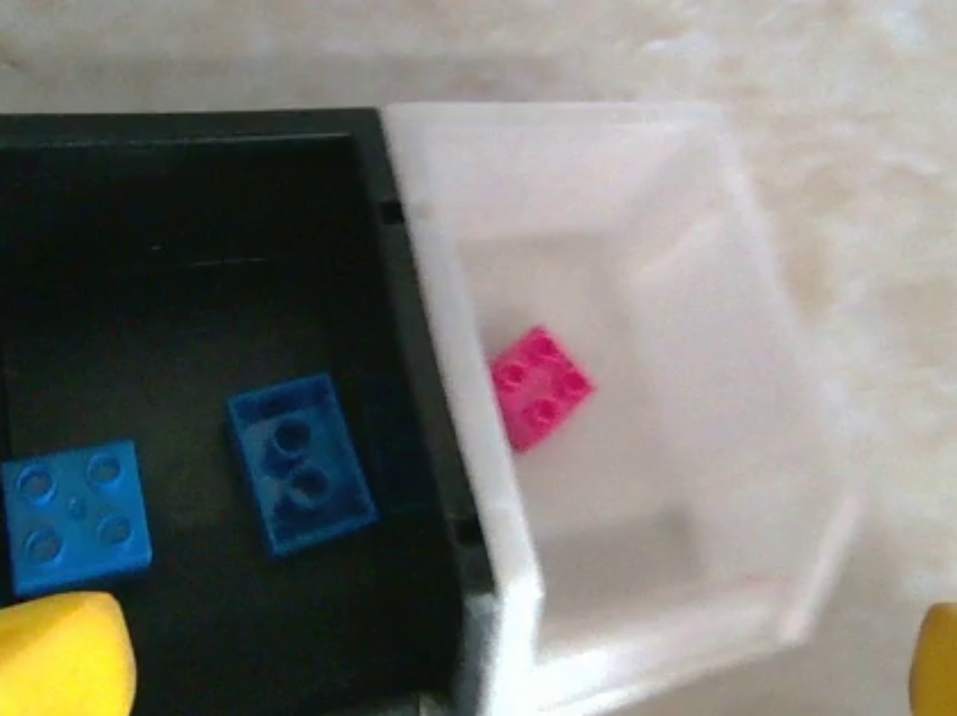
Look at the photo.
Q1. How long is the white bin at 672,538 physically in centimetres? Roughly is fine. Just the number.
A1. 18

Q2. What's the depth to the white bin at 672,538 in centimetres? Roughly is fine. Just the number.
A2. 33

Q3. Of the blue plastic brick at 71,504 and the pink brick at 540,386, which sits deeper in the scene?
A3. pink brick

